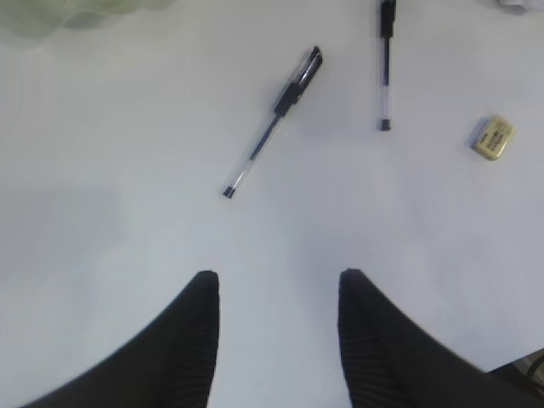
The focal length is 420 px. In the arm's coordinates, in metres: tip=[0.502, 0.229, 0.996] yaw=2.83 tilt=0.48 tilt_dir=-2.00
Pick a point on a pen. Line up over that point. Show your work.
Pen: pixel (303, 76)
Where the gripper would land: (259, 258)
Offset right in the image ≈ 0.034 m
Offset up in the image ≈ 0.152 m
Image right, in the arm's axes = (cos(yaw), sin(yaw)) = (cos(2.83), sin(2.83)) = (-0.952, 0.307)
Image up, in the arm's axes = (-sin(yaw), cos(yaw)) = (-0.307, -0.952)
Move = offset right × image right + offset up × image up = 0.034 × (-0.952, 0.307) + 0.152 × (-0.307, -0.952) = (-0.079, -0.134) m
Target = tip + move = (0.502, 0.229) + (-0.079, -0.134) = (0.423, 0.095) m
Distance to move = √((-0.079)² + (-0.134)²) = 0.156 m
Lined up to begin with (within 0.02 m)? 0.156 ≥ 0.02, so no
